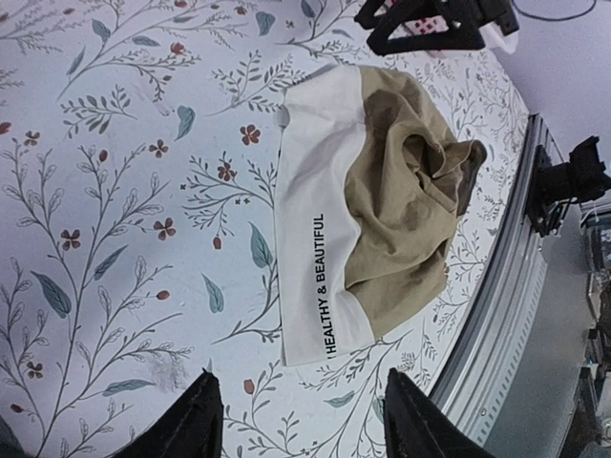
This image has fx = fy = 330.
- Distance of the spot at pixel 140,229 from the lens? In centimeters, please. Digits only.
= 18.8
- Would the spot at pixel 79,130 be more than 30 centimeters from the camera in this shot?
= nope
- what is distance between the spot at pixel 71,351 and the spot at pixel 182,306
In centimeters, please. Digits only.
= 8.0
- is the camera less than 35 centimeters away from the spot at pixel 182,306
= yep
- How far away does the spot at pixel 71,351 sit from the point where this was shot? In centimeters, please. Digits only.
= 15.3
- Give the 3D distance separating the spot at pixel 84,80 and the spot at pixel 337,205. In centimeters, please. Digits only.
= 21.0
